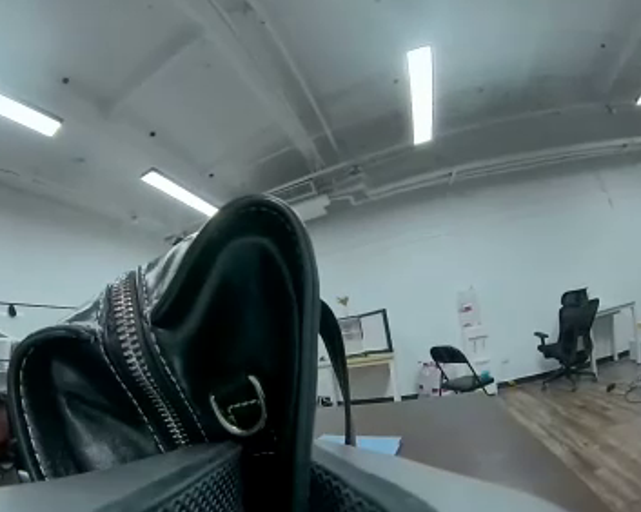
Q: What's the range from the camera to the point at (x=280, y=151)?
A: About 3.77 m
Q: depth from camera for the point at (x=458, y=373)
A: About 2.92 m
Q: distance camera the point at (x=287, y=55)
A: About 2.38 m
Q: distance from camera to the point at (x=178, y=124)?
A: About 2.81 m
Q: Camera distance of the point at (x=480, y=384)?
A: About 2.24 m
Q: So how far away from us is the point at (x=126, y=216) in this picture?
A: About 3.57 m
Q: What is the depth value of the point at (x=147, y=113)?
A: About 2.51 m
Q: So how far is the point at (x=480, y=384) from the point at (x=178, y=124)?
A: About 4.12 m
